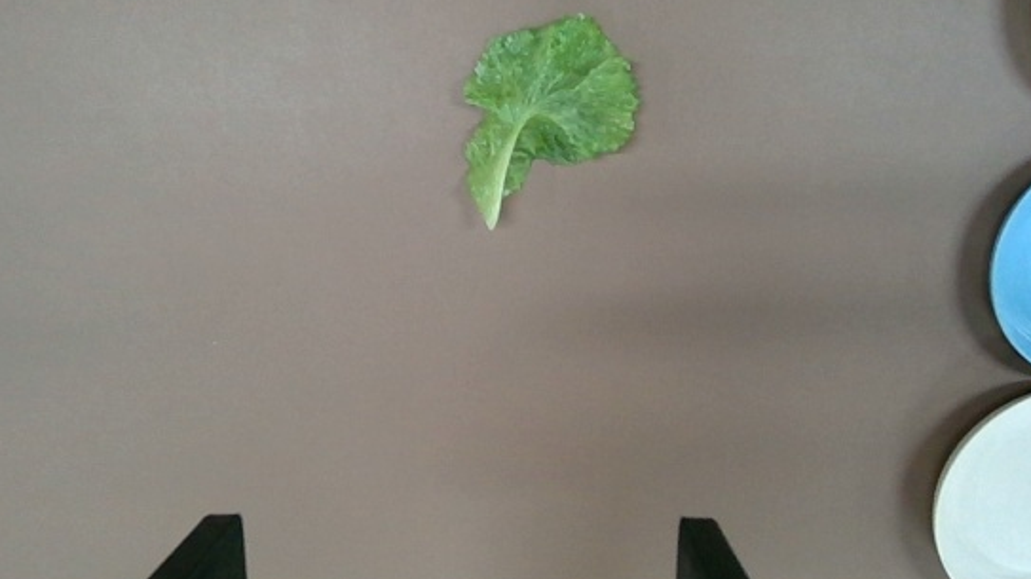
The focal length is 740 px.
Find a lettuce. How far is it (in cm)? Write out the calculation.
Pixel: (553, 88)
Edges: (465, 150), (620, 54)
Size in the image = √((620 - 465)² + (150 - 54)²) = 182 px
Physical size ≈ 14.0 cm
Distance = focal length × physical size / size in the image = 740 × 14.0 / 182 = 56.9 cm
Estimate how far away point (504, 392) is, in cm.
62.8
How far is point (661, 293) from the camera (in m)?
0.610
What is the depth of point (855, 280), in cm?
60.6
